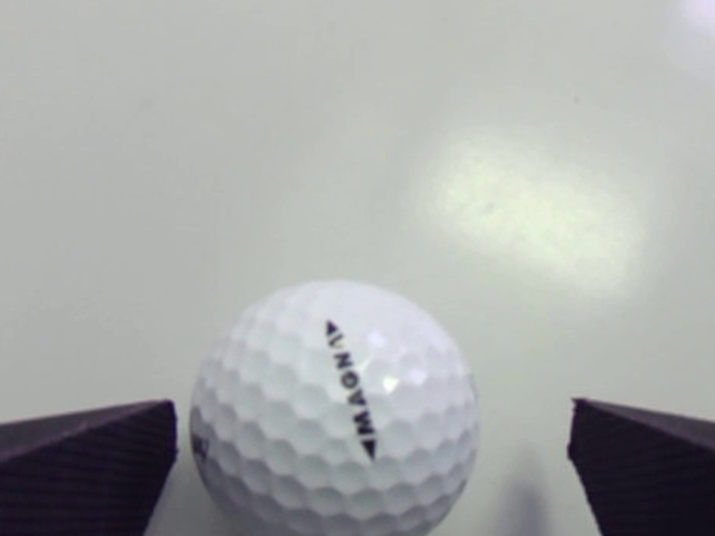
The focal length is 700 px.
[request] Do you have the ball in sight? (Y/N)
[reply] Y
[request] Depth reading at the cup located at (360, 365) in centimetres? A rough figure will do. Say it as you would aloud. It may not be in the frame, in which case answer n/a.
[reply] n/a
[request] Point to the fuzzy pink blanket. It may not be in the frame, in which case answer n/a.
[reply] n/a
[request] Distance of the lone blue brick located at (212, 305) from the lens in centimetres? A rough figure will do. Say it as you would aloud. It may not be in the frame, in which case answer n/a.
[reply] n/a
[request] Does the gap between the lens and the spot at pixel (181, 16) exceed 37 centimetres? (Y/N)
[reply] N
